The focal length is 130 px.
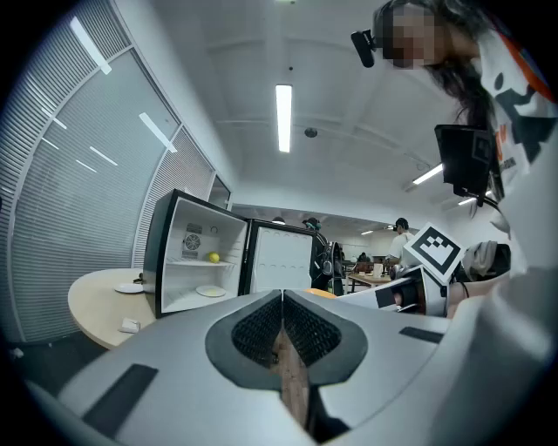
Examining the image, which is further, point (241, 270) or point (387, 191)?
point (387, 191)

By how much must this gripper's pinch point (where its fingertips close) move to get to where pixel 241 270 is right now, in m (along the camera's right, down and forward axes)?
(-0.204, 0.187, 0.534)

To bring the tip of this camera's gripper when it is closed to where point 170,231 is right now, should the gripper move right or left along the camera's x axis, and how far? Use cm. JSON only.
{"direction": "left", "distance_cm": 37.5}

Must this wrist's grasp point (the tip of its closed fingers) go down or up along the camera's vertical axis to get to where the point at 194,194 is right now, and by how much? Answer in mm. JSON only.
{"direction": "up", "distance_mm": 503}

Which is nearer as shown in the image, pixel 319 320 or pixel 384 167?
pixel 319 320

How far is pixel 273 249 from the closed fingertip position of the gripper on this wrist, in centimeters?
59.3

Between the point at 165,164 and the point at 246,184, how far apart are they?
2.108 metres

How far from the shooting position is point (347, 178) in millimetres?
3149

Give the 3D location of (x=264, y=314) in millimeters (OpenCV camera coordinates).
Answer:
(-11, 66, 83)

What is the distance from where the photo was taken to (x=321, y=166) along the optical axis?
3.182m

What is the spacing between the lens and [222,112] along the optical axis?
2.004m

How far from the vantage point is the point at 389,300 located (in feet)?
0.327

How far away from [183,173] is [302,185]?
247.7 cm

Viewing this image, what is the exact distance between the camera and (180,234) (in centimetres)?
55.9

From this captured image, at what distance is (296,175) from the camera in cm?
316.0

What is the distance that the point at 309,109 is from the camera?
2.058 m

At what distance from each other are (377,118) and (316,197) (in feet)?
7.207

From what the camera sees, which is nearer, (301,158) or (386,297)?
(386,297)

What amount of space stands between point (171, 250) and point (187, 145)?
5.558 ft

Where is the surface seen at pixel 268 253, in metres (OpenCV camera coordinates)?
(-0.058, 0.158, 0.683)

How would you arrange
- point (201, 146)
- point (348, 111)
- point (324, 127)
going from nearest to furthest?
point (201, 146), point (348, 111), point (324, 127)

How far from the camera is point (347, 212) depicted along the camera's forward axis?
3.025m

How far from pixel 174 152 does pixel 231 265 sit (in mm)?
1623

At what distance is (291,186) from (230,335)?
10.609ft

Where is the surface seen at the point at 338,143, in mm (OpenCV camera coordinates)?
(1376, -1901, 2660)

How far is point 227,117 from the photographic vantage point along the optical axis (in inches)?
86.69

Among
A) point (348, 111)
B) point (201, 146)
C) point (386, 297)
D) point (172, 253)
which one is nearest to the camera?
point (386, 297)
